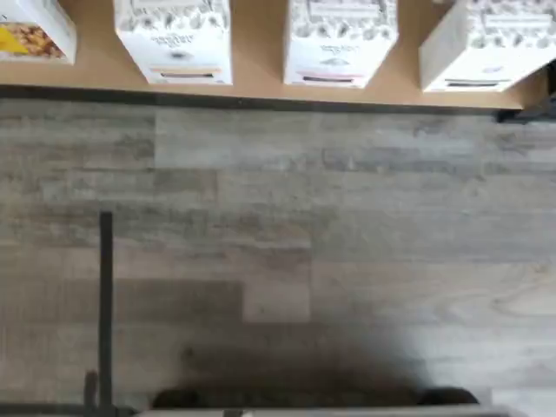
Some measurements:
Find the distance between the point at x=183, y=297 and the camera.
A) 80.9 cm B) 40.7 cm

A

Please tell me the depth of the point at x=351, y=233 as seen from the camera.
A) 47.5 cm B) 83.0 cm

B

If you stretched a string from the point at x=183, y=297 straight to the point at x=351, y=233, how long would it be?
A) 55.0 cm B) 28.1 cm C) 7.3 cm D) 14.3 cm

B

